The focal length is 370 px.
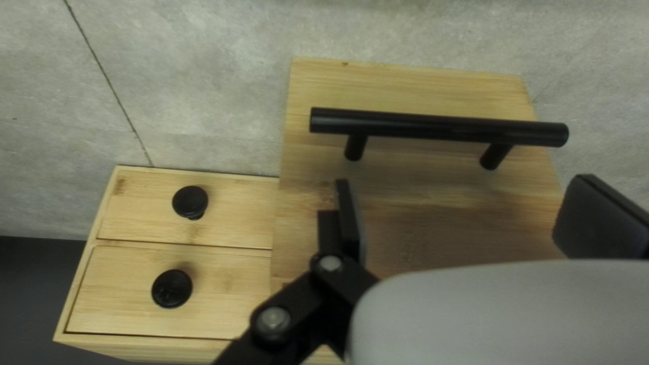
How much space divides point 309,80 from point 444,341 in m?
0.195

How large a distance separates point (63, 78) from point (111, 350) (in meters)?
0.234

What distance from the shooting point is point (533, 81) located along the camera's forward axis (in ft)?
0.843

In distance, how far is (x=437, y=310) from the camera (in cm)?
7.4

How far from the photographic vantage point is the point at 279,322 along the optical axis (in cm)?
9.5

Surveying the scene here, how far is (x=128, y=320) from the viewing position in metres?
0.302

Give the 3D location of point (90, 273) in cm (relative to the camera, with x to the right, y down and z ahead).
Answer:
(-20.2, 7.8, 32.0)

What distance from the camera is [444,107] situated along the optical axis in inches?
9.12

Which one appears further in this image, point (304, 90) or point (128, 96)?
point (128, 96)

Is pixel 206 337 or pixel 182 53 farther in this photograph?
pixel 206 337

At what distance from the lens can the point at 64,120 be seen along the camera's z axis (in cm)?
31.7

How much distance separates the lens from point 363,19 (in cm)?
21.8

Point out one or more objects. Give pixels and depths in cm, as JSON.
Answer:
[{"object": "black handle", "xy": [439, 126], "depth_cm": 18.7}]

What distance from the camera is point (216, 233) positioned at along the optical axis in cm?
34.9

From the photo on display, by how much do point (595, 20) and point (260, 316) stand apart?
0.800 feet

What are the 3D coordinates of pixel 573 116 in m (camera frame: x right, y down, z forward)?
(0.192, -0.051, 0.288)

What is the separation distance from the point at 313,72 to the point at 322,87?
0.014 meters

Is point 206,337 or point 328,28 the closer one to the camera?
point 328,28
